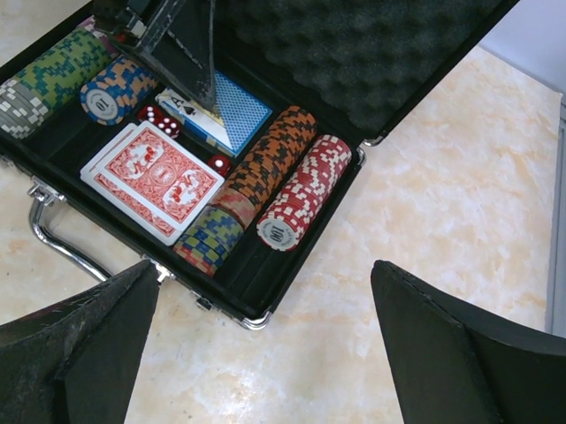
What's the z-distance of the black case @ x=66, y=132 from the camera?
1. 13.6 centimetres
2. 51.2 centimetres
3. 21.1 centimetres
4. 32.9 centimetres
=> 4
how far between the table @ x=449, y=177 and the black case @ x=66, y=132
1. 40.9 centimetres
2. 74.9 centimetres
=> 1
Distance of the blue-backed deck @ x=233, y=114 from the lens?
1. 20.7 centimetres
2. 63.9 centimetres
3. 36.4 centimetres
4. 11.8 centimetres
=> 3
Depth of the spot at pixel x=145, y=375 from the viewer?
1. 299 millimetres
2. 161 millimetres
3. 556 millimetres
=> 1
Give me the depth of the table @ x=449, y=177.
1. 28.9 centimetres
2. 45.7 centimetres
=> 2
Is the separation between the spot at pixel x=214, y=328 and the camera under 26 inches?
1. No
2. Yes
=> 2
